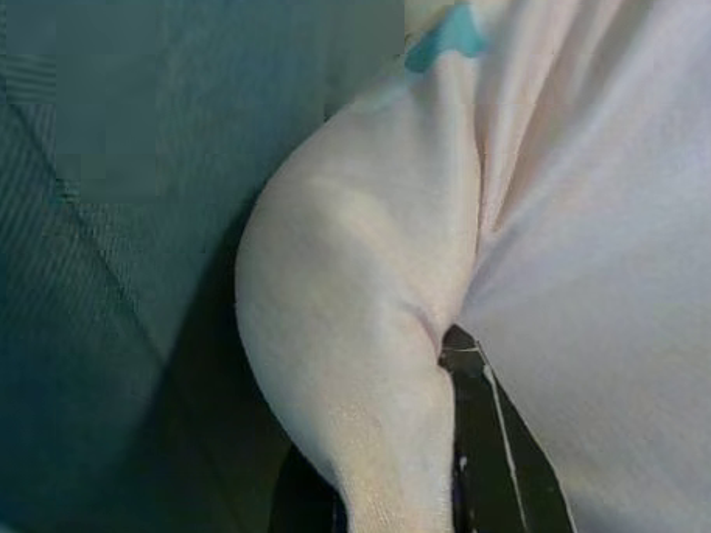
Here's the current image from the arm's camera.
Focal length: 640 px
pixel column 453, row 512 or pixel column 637, row 187 in front ... pixel column 453, row 512
camera depth of the cloth seen at column 386, row 513 ... 2.6 inches
pixel column 450, row 512/pixel column 288, row 177 farther from lens ... pixel column 288, row 177
measured depth of pixel column 276, row 311 ... 3.3 inches
Euclidean distance the cloth seen at column 386, row 513 to pixel column 276, row 311 ... 1.2 inches
